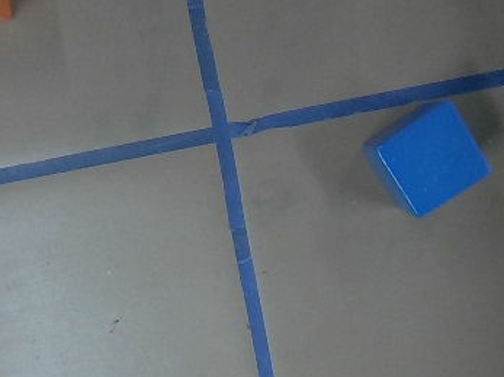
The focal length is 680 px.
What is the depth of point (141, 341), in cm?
46.4
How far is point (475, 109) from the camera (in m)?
0.42
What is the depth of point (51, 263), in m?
0.45
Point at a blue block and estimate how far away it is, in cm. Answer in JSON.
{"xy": [426, 158], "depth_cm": 38.3}
